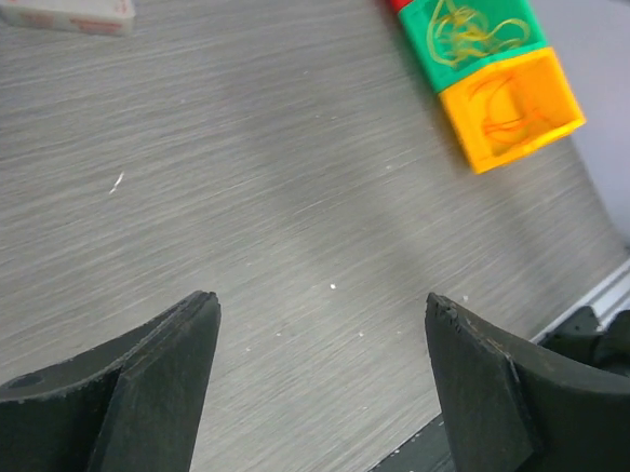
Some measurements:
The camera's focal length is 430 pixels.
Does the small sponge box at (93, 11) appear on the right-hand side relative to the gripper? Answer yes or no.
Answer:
No.
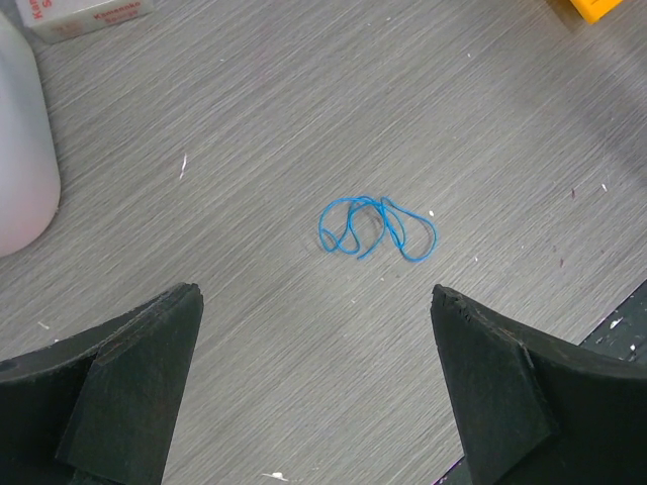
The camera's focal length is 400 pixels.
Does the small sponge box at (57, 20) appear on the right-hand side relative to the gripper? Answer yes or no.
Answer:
No.
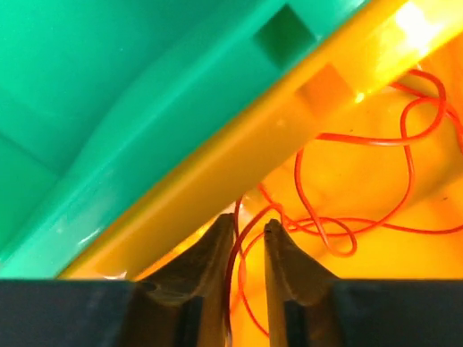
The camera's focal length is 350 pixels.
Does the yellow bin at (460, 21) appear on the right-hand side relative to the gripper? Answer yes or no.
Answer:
Yes.
